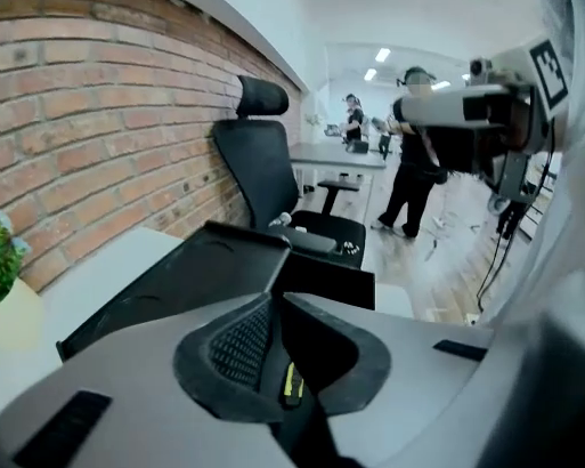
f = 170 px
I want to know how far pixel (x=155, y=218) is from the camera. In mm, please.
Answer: approx. 430 mm
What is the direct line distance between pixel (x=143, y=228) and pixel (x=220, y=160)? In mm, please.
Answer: approx. 460 mm
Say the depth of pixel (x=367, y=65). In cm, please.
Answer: approx. 276.4 cm
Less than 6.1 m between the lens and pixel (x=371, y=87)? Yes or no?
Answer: yes
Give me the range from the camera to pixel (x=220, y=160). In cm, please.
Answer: approx. 68.8 cm
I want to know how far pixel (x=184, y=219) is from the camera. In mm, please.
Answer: approx. 548 mm
